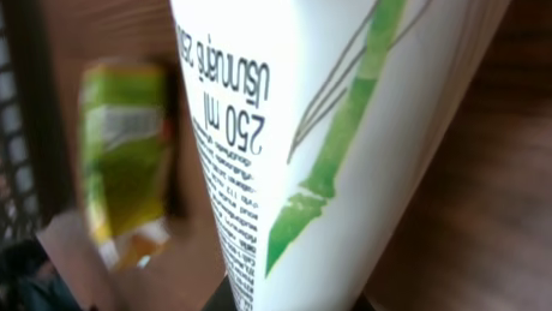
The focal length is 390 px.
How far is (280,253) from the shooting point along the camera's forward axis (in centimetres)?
6.1

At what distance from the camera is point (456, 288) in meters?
0.14

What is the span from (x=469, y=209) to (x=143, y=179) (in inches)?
7.93

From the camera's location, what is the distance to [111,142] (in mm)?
235

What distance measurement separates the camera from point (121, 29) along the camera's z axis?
308 millimetres

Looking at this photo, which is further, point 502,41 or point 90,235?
point 90,235

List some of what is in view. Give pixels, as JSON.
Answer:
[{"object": "tube", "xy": [315, 84]}]

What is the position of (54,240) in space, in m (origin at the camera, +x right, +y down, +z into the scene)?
(-0.384, 0.148, 0.688)

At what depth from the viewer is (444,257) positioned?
0.475 feet

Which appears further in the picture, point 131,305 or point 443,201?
point 131,305

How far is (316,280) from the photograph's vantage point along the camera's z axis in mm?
63

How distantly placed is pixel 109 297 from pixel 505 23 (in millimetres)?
518

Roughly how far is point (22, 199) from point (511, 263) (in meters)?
0.51

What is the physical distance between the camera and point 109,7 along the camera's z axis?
31.4 centimetres

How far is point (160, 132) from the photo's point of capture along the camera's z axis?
254mm

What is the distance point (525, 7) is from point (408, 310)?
4.78 inches

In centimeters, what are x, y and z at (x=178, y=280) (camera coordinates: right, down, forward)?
(-8.1, 10.4, 32.9)

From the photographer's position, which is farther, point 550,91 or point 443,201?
point 443,201
